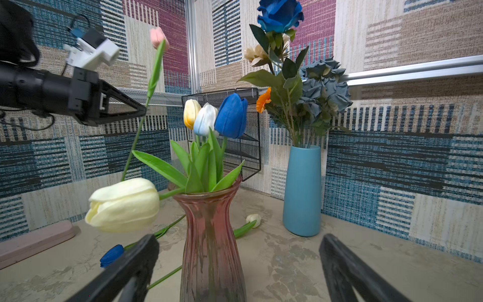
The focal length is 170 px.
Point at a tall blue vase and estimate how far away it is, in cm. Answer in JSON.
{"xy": [302, 202], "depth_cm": 42.4}
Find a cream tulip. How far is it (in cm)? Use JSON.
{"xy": [192, 105], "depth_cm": 26.8}
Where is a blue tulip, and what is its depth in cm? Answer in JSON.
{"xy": [230, 124], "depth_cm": 18.1}
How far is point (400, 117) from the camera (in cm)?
43.3
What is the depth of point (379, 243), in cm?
41.5
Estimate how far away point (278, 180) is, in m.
0.680
